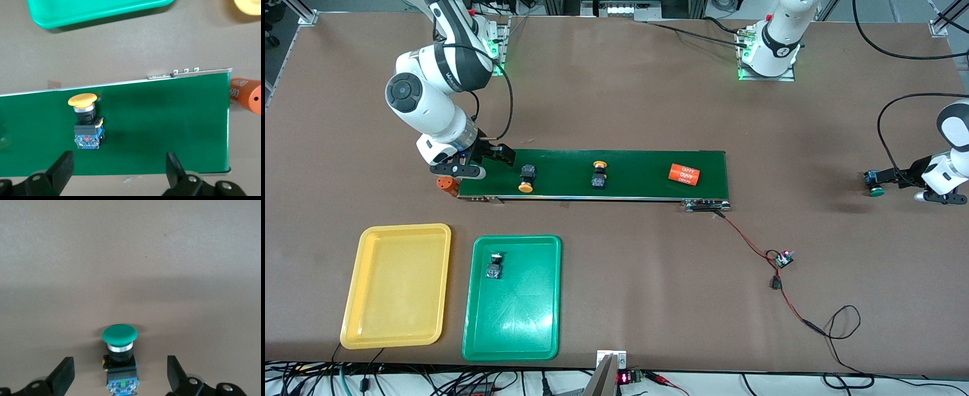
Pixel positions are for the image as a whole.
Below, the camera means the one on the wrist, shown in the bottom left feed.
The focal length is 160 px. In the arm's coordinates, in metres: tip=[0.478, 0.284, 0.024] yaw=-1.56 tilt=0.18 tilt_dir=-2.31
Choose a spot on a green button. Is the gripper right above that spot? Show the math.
Green button: pixel (119, 340)
Where the gripper would land: (121, 355)
Error right in the image ≈ -0.001 m
Error up in the image ≈ 0.019 m
Image right, in the arm's axes = (cos(yaw), sin(yaw)) = (cos(-1.56), sin(-1.56)) = (0.011, -1.000)
Image up, in the arm's axes = (-sin(yaw), cos(yaw)) = (1.000, 0.011)
Move = error right × image right + error up × image up = -0.001 × (0.011, -1.000) + 0.019 × (1.000, 0.011) = (0.019, 0.001) m
New position = tip + move = (0.478, 0.284) + (0.019, 0.001) = (0.497, 0.285) m
Length of the move = √(0.019² + 0.001²) = 0.019 m
Lined up (within 0.02 m)? 0.019 < 0.02, so yes
